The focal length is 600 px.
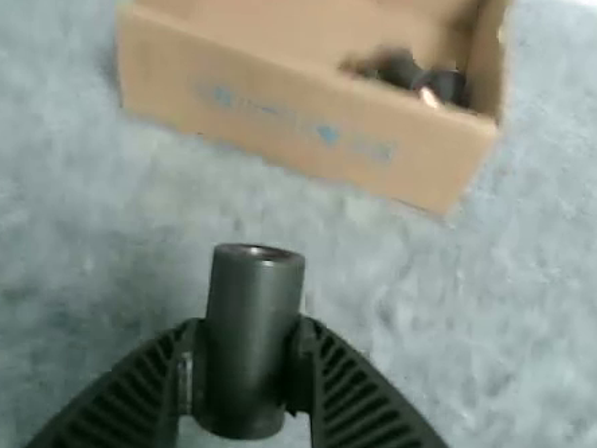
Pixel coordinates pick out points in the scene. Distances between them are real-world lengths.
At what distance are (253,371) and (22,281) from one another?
12.4cm

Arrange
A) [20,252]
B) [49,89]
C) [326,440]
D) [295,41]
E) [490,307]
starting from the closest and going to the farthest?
[326,440], [20,252], [490,307], [49,89], [295,41]

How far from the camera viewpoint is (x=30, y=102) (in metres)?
0.260

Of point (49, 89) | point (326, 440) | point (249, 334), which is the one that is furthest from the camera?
point (49, 89)

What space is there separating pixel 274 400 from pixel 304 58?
22.4cm

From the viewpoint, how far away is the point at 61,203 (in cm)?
23.1

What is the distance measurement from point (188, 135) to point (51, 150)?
0.057 meters

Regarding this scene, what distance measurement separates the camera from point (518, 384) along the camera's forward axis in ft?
0.717

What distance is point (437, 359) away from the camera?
0.717 ft

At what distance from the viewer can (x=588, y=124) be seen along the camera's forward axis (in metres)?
0.321

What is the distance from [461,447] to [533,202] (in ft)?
0.408

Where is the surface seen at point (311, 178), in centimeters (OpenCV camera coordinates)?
(0.6, -2.0, 26.2)

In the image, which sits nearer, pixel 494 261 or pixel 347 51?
pixel 494 261

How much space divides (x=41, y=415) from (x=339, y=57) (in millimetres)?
222

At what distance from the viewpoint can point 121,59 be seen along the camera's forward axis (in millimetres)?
242

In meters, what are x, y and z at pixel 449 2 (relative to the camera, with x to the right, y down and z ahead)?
(0.084, -0.124, 0.342)

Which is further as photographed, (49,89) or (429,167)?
(49,89)

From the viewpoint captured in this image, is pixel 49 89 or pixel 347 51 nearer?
pixel 49 89

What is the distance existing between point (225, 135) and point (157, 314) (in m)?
0.087

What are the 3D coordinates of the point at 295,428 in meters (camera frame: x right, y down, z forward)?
(-0.001, 0.065, 0.194)

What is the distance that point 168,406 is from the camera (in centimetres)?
10.1

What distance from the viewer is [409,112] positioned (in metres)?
0.225

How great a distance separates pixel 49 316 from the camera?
0.202m
